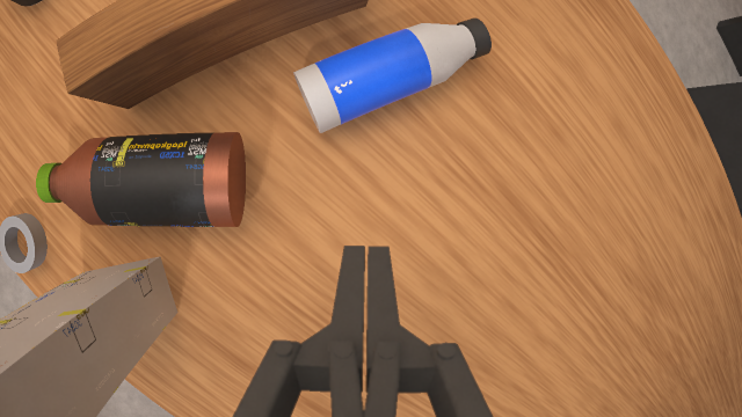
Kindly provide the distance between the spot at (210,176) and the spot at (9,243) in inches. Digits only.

9.3

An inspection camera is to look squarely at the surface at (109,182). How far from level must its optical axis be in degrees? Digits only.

88

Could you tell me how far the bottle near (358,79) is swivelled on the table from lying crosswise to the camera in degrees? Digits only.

24

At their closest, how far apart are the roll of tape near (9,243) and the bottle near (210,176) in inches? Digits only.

1.8

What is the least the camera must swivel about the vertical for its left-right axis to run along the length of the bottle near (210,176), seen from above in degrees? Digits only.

1

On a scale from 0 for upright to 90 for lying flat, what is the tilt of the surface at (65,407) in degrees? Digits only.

0

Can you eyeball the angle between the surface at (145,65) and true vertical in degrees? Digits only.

0

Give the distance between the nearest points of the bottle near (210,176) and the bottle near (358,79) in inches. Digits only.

1.9

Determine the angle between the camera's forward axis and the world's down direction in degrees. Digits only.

11

